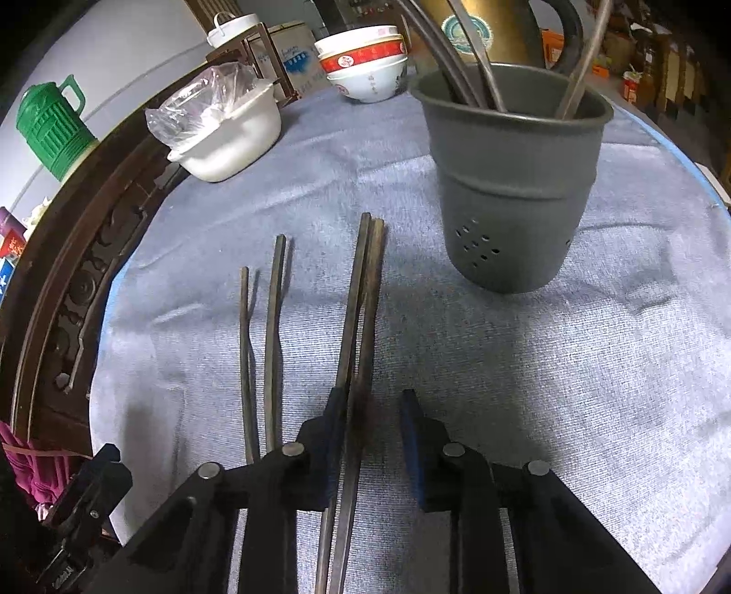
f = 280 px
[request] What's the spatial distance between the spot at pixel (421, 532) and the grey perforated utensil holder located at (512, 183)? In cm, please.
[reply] around 14.8 cm
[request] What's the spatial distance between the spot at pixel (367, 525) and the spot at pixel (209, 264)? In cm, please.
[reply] around 25.0 cm
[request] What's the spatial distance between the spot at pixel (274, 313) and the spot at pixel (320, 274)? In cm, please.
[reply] around 3.9 cm
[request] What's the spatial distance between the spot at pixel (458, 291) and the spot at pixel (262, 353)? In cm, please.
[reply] around 12.3 cm
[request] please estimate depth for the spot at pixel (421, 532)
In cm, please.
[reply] around 10.2 cm
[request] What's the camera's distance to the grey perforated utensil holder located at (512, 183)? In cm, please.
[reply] around 7.8 cm
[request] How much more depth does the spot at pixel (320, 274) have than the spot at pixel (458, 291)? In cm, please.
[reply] around 3.5 cm
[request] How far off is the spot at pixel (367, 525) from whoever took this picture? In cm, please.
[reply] around 11.0 cm
